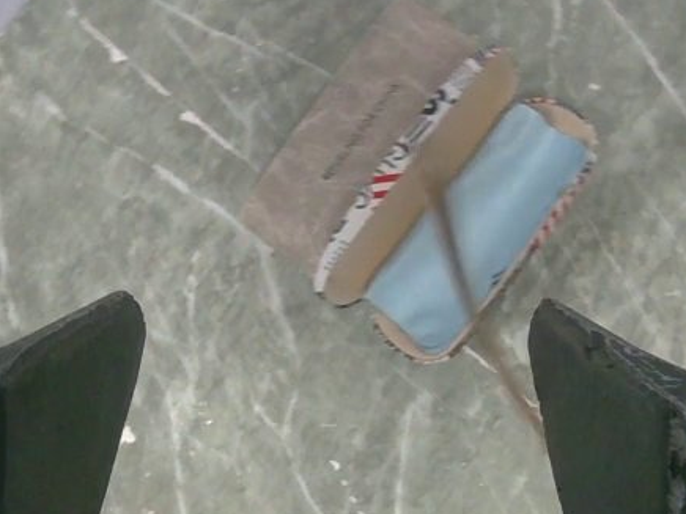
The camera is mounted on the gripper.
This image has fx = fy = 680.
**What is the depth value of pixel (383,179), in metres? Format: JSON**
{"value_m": 0.332}

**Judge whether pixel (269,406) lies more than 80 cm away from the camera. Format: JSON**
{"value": false}

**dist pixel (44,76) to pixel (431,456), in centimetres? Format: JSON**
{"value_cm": 36.5}

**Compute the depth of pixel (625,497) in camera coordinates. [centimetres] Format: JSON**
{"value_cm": 9.6}

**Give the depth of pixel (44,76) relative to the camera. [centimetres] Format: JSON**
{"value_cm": 47.6}

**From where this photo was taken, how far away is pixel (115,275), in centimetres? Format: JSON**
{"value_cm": 44.6}

